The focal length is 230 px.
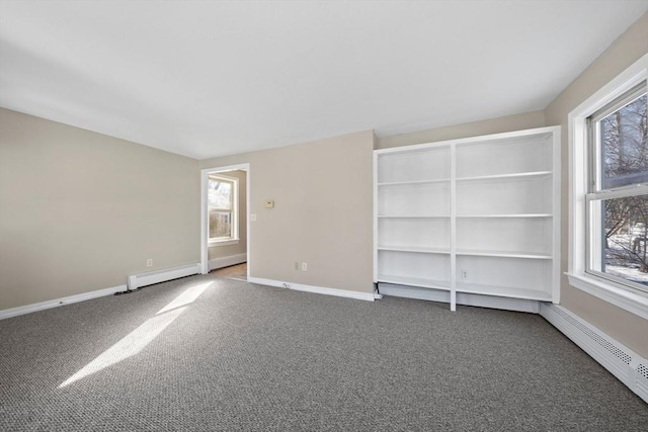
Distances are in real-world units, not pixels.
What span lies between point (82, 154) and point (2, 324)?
2.16 meters

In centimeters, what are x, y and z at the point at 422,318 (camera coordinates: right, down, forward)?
(113, 117, 267)

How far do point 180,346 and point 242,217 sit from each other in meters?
4.27

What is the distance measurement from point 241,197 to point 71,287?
137 inches

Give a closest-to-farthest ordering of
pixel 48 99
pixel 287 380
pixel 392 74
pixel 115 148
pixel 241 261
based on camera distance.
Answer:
1. pixel 287 380
2. pixel 392 74
3. pixel 48 99
4. pixel 115 148
5. pixel 241 261

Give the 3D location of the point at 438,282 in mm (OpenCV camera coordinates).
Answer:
(1516, 882, 3068)

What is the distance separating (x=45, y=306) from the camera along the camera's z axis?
2891mm

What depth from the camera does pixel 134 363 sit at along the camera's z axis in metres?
1.82

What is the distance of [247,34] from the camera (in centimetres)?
158

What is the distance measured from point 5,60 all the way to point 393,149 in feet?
12.1

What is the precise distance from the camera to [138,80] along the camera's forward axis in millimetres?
2092

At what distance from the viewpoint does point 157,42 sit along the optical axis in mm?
1637

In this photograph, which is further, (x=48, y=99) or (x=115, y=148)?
(x=115, y=148)

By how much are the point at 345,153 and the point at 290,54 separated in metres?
1.80

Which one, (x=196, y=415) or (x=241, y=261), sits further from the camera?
(x=241, y=261)

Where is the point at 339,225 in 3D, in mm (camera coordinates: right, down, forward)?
(236, 137, 3490)

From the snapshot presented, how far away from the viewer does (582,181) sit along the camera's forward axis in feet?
7.03

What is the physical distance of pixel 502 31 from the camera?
1.57m

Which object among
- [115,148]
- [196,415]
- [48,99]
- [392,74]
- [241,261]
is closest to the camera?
[196,415]

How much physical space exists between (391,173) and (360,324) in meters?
2.11

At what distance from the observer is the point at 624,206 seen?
1784 mm

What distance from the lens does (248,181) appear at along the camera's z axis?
4242 millimetres

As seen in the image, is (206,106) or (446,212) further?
(446,212)
